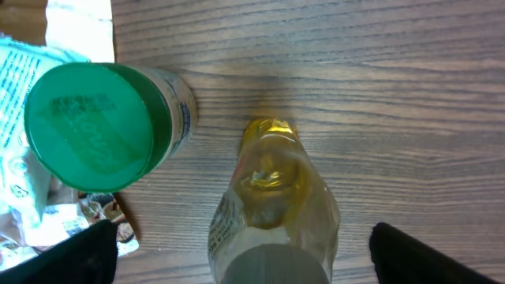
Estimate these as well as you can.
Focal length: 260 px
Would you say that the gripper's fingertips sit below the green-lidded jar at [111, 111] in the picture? yes
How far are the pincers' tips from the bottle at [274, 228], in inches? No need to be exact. roughly 1 in
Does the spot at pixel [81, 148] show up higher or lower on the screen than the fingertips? higher
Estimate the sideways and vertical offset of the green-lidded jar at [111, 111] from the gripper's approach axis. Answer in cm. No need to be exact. left: 7 cm, up: 3 cm
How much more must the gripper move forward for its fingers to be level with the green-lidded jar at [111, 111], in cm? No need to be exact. roughly 4 cm
